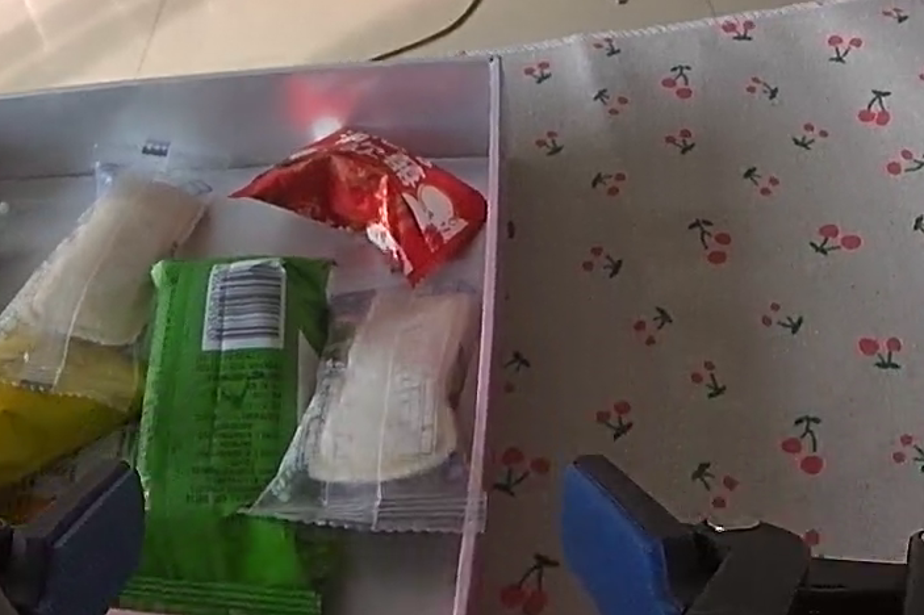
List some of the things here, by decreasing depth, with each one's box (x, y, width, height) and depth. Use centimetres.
1. red snack packet: [234, 129, 252, 155]; 30.8 cm
2. clear plastic snack packet: [248, 286, 230, 246]; 22.1 cm

